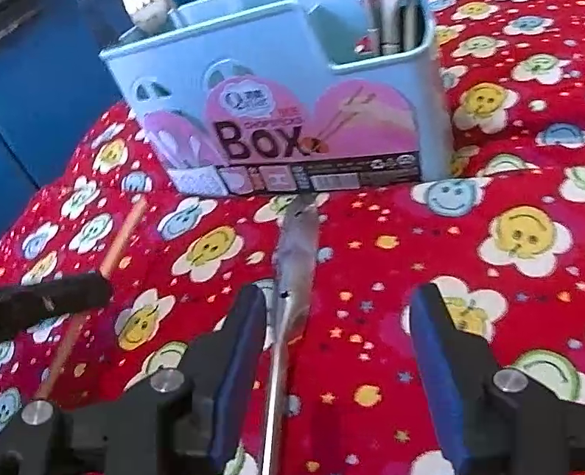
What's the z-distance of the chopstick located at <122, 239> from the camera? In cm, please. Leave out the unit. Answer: 28.5
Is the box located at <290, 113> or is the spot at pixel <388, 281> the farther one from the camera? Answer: box located at <290, 113>
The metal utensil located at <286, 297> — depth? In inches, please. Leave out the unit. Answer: 7.9
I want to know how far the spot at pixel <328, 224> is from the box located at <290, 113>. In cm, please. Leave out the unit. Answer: 5.9
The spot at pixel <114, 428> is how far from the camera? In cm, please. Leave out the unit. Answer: 7.0
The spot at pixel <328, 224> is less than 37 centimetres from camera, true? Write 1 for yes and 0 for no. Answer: 1
